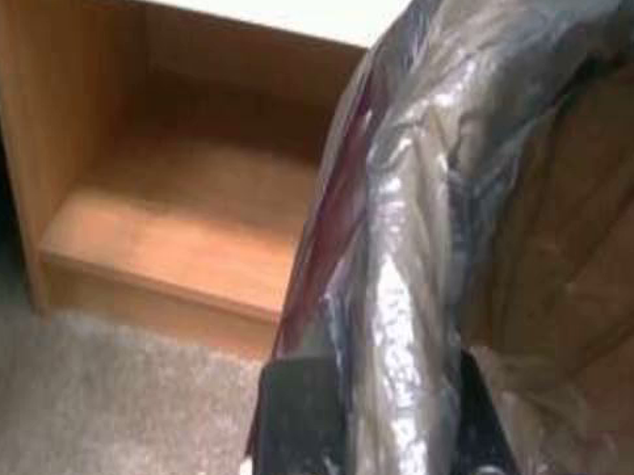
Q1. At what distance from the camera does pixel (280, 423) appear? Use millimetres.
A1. 112 millimeters

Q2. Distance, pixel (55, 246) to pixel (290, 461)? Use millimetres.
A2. 583 millimeters

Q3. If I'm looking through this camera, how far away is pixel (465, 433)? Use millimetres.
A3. 110 millimeters

